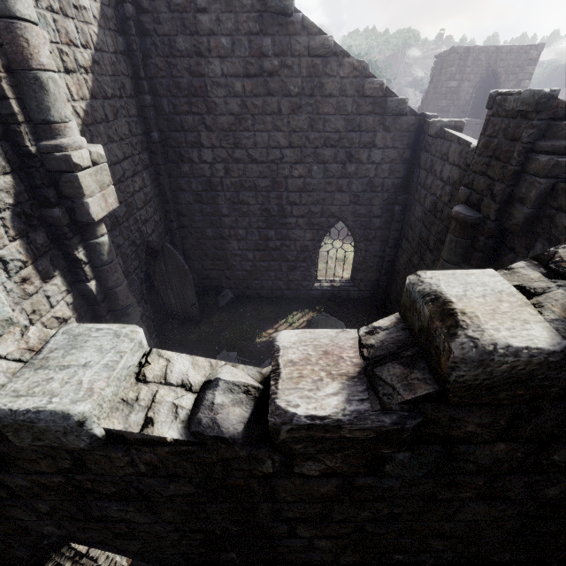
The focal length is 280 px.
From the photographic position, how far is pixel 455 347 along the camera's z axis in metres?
1.53

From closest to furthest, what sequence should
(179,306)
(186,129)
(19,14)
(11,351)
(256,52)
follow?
1. (11,351)
2. (19,14)
3. (256,52)
4. (186,129)
5. (179,306)

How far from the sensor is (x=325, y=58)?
8.16 metres

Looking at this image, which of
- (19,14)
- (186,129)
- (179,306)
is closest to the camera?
(19,14)

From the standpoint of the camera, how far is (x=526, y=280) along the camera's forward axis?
1.89m

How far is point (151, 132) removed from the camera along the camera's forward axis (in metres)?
8.97

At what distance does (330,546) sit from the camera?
3172 millimetres

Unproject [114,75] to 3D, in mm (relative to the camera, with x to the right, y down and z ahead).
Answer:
(-4393, -5407, 7379)

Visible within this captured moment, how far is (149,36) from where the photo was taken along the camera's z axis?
7988 mm

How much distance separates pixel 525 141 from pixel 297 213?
687 cm

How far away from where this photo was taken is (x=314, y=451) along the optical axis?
1948 mm

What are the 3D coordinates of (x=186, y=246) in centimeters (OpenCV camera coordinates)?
(-392, -149, 1147)

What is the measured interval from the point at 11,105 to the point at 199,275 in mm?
8210

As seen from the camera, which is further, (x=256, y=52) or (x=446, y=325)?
(x=256, y=52)

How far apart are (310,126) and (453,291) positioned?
346 inches

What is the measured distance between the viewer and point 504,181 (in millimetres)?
5008

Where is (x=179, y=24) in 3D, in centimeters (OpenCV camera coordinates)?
(-288, -716, 783)

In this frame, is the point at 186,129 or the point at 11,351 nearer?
the point at 11,351

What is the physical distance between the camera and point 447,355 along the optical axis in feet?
5.18

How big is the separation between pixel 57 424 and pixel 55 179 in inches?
201

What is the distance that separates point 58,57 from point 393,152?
29.5 feet

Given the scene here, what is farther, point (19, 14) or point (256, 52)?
point (256, 52)

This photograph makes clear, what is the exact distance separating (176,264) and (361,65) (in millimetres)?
8437
